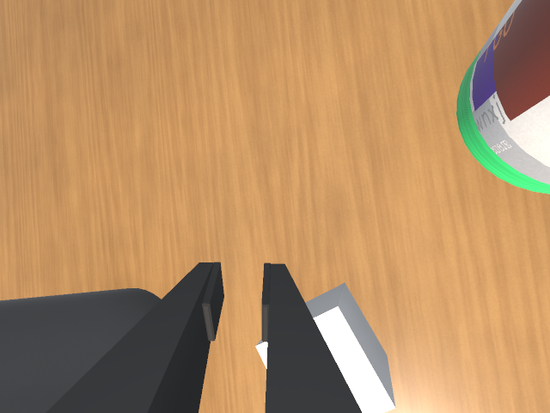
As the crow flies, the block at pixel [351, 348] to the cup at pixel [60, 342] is 3.7 in.
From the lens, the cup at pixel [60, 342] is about 3.6 in away.
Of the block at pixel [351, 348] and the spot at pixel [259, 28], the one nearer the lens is the block at pixel [351, 348].
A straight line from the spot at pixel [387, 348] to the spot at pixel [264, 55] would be 5.7 in long.
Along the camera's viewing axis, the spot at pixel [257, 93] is 5.4 in out.
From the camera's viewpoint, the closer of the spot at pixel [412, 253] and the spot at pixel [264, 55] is the spot at pixel [412, 253].
